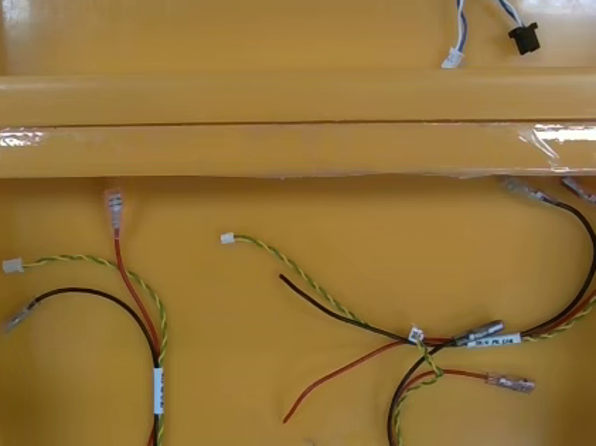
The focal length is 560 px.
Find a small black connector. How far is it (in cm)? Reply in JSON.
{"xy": [525, 38], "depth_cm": 21.3}
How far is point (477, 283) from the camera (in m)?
0.25
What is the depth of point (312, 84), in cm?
16.8
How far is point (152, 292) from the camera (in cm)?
25.1
